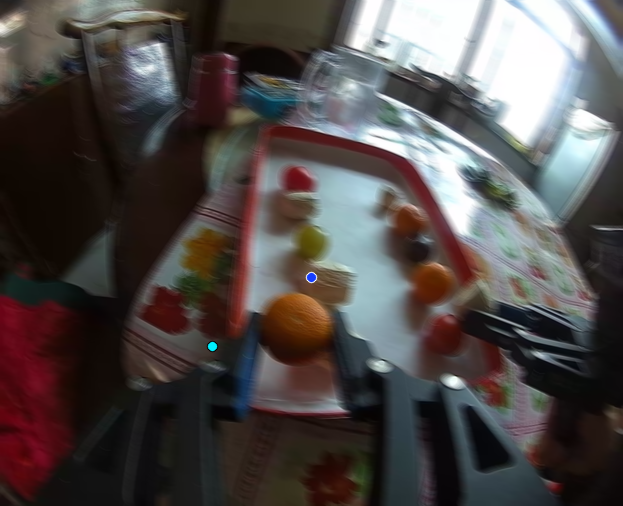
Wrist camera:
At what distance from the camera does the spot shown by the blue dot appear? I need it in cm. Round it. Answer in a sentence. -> The depth is 16 cm.
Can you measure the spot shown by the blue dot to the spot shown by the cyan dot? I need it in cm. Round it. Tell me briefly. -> Around 8 cm.
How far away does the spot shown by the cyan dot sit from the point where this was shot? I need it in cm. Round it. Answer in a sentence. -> I'd say 14 cm.
